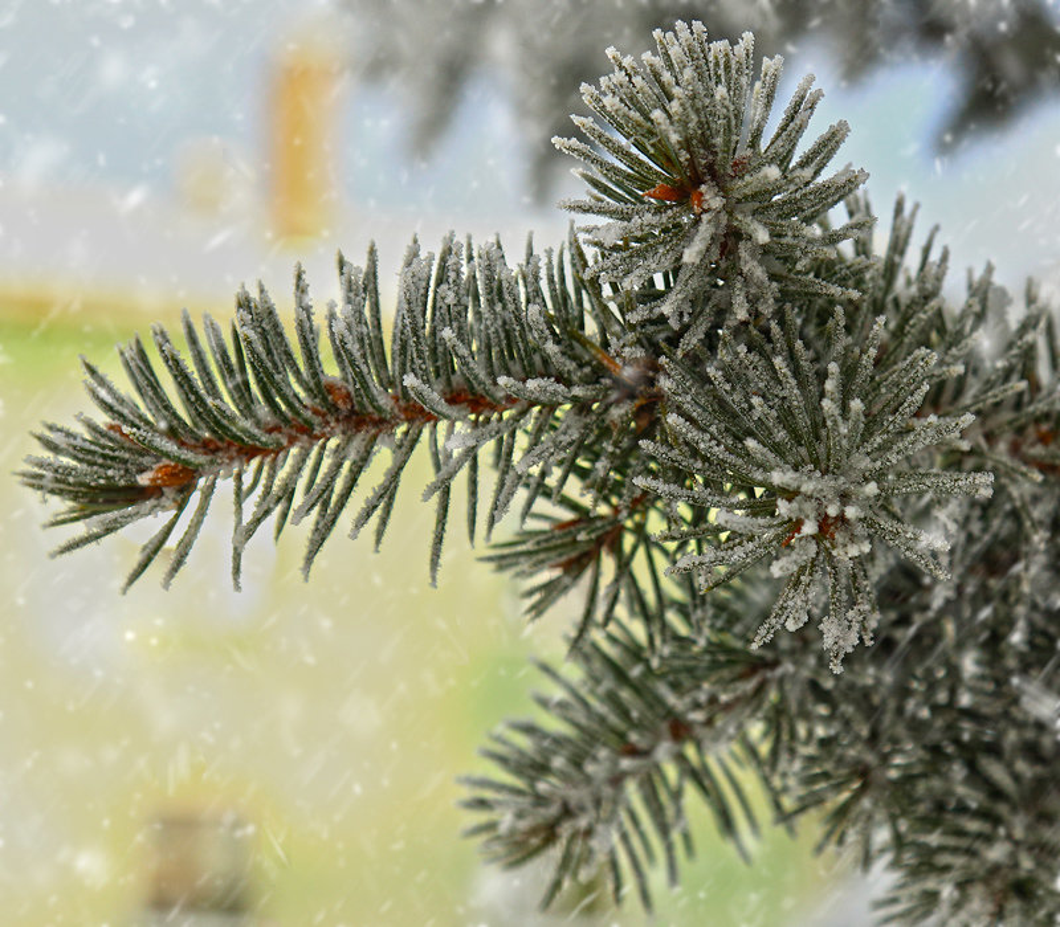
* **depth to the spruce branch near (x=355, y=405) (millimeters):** 239
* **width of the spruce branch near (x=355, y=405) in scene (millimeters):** 46
